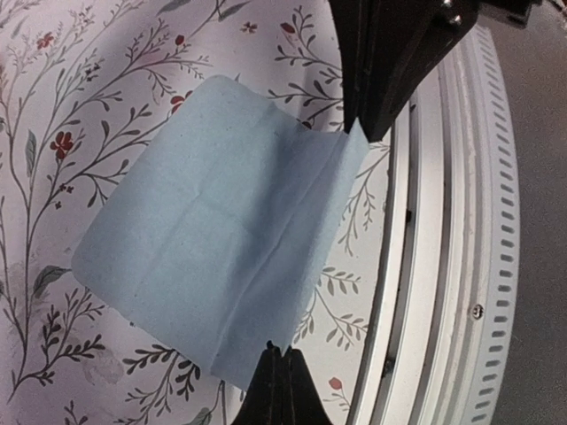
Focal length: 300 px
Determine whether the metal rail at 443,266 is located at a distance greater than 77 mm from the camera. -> Yes.
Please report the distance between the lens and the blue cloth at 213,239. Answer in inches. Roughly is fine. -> 6 in from the camera.
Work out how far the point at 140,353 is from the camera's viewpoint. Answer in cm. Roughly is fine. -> 12 cm, roughly.
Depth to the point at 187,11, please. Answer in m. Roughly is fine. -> Depth: 0.16 m.
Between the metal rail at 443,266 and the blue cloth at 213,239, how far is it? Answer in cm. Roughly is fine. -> Best guess: 14 cm.
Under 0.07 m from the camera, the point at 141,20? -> No.
